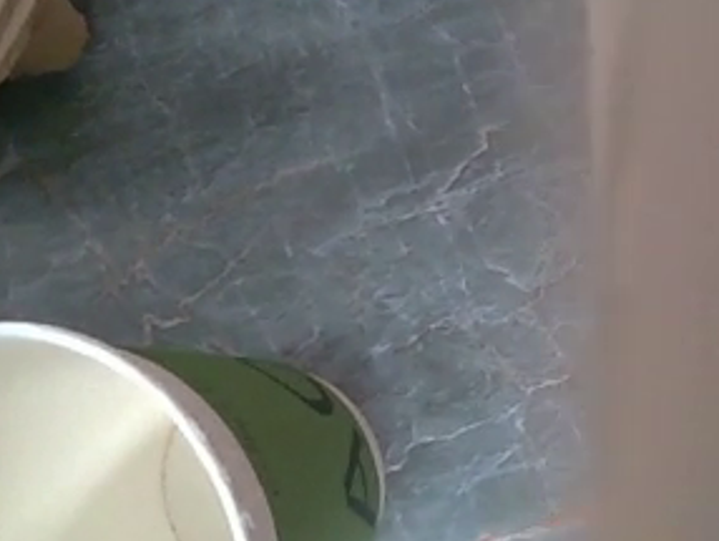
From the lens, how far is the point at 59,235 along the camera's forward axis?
0.286 m

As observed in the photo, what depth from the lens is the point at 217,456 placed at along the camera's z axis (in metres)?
0.150

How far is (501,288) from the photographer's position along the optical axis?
0.245 meters

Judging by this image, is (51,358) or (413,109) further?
(413,109)

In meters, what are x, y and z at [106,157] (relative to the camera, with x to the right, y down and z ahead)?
(-0.071, -0.032, 0.282)

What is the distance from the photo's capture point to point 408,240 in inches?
9.97

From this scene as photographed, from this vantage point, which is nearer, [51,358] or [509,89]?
[51,358]

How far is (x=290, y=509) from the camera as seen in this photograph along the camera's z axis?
0.168m

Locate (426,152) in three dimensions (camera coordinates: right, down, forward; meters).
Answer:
(0.017, -0.030, 0.252)

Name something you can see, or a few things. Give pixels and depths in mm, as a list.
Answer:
- cup (76,486): 235 mm

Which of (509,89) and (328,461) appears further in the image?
(509,89)

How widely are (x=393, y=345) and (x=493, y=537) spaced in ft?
0.178

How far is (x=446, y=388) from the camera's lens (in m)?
0.249

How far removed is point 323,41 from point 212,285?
7.2cm

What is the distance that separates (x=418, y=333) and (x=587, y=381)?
0.044 metres

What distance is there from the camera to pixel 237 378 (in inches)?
7.59

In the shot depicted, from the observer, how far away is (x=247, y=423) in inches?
6.70

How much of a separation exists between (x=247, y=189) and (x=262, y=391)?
0.284ft
